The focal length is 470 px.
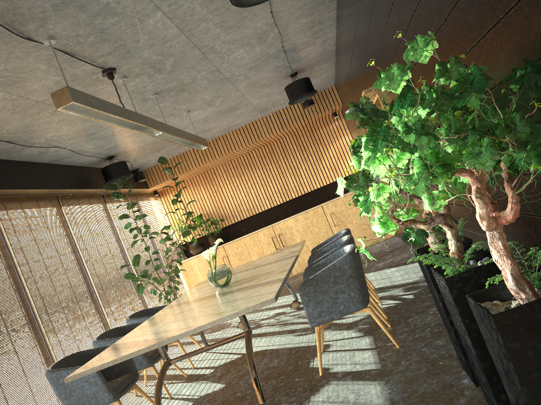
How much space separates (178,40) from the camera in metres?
4.76

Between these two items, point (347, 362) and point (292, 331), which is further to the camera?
point (292, 331)

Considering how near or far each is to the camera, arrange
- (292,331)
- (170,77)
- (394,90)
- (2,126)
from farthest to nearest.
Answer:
(292,331)
(170,77)
(2,126)
(394,90)

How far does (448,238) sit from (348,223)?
26.4 ft

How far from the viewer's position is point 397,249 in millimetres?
8716

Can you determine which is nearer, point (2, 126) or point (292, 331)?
point (2, 126)

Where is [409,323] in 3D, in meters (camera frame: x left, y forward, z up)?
(-1.36, 4.57, -1.18)

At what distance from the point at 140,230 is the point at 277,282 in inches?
216

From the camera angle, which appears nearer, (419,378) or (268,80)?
(419,378)

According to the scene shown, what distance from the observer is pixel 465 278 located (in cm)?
229

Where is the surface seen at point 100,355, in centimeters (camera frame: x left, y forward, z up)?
(150, 413, -135)

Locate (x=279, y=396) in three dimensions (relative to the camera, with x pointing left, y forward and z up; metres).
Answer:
(-0.08, 4.09, -1.70)

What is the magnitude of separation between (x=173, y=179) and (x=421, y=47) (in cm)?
750

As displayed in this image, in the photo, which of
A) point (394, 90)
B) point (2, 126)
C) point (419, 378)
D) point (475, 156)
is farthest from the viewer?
point (2, 126)

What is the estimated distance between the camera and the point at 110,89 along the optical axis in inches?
208

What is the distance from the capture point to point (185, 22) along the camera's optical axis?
4.44m

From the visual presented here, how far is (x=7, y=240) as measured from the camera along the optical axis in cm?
594

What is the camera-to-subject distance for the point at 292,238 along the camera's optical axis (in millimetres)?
10620

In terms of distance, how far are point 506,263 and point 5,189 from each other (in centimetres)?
594

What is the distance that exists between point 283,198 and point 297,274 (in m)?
1.86

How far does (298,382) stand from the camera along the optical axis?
14.0 feet

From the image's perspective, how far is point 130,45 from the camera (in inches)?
174

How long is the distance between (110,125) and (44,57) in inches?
99.5
